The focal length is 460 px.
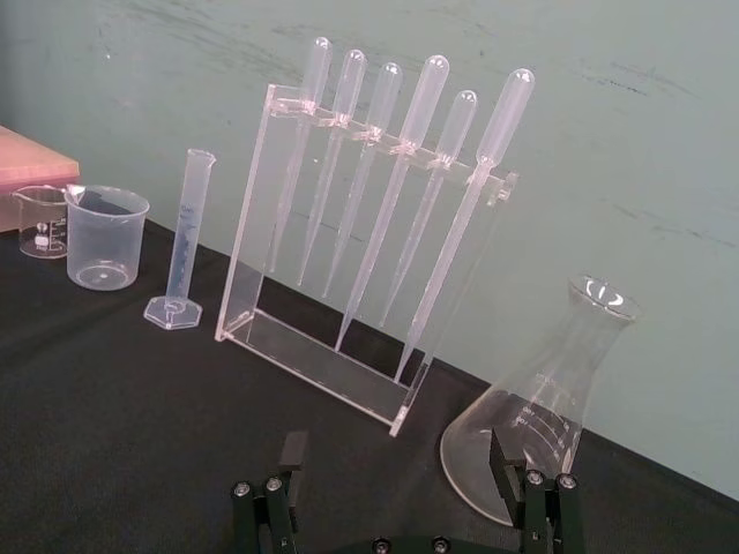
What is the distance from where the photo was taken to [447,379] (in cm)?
39.8

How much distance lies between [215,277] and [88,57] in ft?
1.97

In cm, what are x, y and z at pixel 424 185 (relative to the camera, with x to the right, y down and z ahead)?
(6.7, -13.3, 60.9)

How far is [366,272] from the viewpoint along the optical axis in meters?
0.32

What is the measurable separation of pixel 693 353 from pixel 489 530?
0.44m

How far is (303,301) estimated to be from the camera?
43.3cm

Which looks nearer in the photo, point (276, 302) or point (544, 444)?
point (544, 444)

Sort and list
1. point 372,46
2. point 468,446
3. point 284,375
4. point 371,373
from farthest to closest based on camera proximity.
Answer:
point 372,46
point 371,373
point 284,375
point 468,446

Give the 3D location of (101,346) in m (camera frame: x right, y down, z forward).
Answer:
(-0.184, 0.042, 0.304)

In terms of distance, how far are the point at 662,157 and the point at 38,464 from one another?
0.62m

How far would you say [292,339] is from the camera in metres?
0.36

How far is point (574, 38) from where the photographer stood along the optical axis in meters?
0.51

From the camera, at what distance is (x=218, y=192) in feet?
2.48

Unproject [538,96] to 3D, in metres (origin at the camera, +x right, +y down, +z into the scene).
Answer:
(0.197, -0.226, 0.542)

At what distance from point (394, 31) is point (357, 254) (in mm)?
294

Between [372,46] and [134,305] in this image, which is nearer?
[134,305]

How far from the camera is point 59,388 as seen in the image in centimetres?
26.5

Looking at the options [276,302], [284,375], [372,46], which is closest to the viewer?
[284,375]

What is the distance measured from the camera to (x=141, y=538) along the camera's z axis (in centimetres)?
21.0

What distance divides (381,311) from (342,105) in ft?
1.39

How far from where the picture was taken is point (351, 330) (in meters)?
0.41

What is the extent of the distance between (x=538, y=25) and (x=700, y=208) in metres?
0.28

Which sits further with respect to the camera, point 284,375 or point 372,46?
point 372,46
